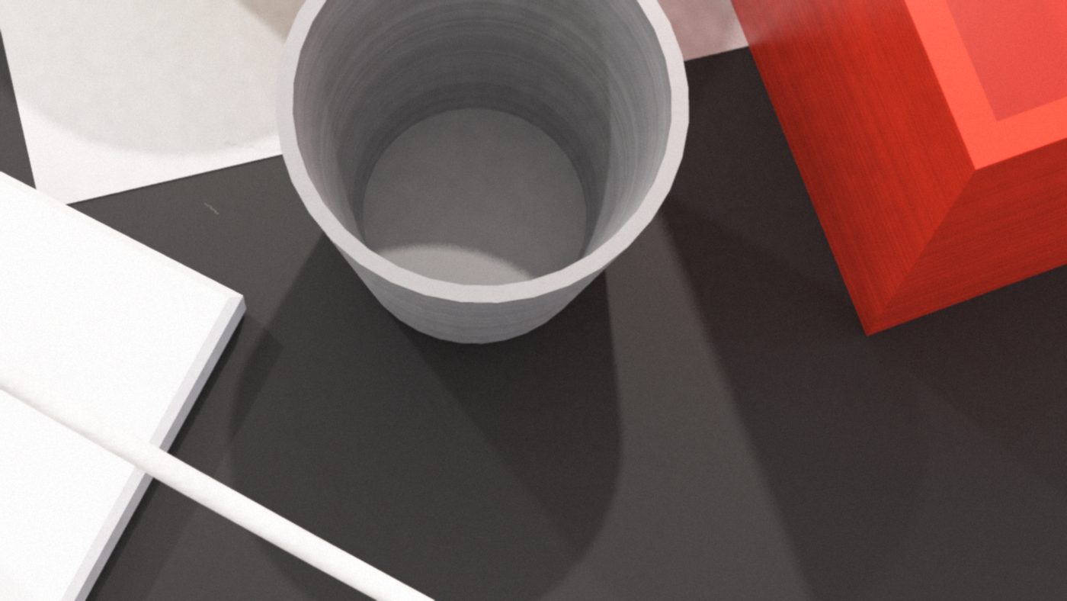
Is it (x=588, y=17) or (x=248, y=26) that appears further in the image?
(x=248, y=26)

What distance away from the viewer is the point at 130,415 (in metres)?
0.57

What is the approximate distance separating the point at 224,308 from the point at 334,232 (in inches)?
2.75

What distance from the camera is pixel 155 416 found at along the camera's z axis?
1.876 feet

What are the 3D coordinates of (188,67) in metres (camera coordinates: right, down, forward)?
(-0.070, -0.047, 0.604)

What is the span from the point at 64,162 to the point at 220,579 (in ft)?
0.29

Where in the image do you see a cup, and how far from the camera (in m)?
(481, 147), 0.598 m

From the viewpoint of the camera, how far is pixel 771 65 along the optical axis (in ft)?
1.95

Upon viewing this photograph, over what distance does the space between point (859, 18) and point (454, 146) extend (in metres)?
0.11

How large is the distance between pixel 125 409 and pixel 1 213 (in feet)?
0.15

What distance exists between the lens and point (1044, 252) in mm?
578

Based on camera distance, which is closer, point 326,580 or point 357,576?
point 357,576

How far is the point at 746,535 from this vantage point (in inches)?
23.07

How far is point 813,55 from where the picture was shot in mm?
558

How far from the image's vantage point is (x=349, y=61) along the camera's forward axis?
55.1cm

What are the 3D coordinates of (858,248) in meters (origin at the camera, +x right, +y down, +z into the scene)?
(0.063, -0.010, 0.577)

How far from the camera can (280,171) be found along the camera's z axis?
600mm
